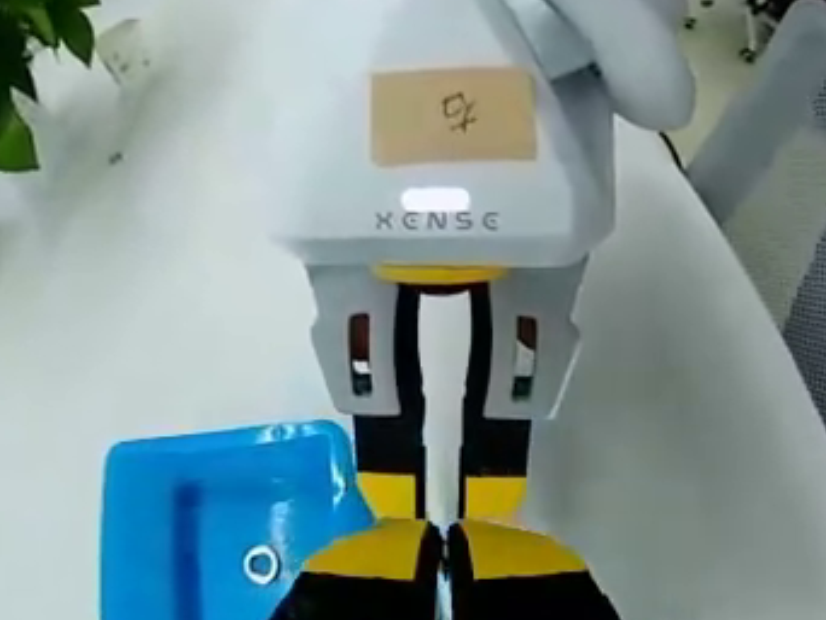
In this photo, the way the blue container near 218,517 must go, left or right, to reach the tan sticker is right.
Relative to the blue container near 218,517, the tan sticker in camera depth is closer.
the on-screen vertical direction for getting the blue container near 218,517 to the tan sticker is up
